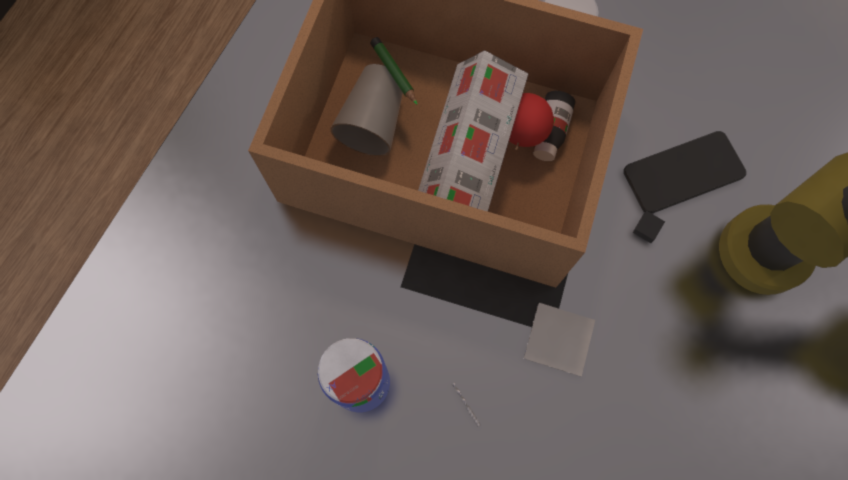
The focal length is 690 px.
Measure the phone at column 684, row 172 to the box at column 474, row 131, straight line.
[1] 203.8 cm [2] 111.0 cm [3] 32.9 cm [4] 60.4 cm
3
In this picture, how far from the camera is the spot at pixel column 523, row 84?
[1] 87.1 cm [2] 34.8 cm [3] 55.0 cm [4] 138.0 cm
1
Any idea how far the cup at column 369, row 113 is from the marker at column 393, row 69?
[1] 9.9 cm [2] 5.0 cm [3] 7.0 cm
3
